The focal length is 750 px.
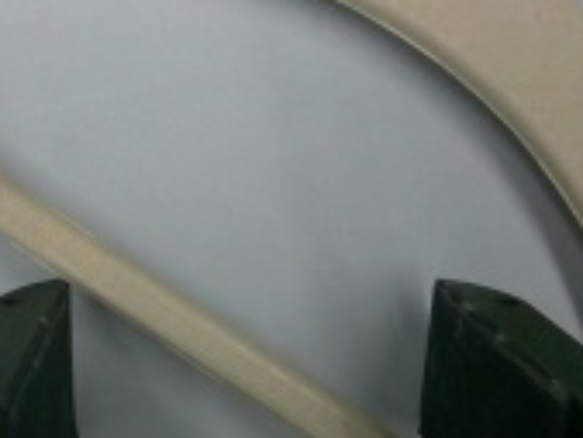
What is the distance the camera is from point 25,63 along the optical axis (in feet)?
0.332

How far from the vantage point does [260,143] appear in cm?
10.5

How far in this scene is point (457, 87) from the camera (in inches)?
4.29

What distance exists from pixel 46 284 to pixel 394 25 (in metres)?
0.057

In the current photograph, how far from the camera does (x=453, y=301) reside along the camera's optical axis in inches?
3.35

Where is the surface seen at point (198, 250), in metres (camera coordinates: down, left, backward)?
(0.004, 0.013, -0.102)

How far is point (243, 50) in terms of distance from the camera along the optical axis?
0.106m

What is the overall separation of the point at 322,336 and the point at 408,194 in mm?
23

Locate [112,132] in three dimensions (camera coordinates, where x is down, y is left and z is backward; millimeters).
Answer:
(-12, 25, -102)

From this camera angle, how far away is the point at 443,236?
0.107m

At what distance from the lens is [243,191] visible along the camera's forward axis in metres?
0.104

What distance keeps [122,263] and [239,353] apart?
2.0cm

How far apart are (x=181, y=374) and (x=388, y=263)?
3.2 centimetres

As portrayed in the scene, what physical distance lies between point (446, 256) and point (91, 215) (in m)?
0.049

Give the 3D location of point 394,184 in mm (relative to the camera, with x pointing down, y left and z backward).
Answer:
(-4, -14, -107)

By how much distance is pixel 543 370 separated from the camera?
0.234 feet

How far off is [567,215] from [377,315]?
2.9cm

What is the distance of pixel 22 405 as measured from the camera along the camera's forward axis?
0.209 feet
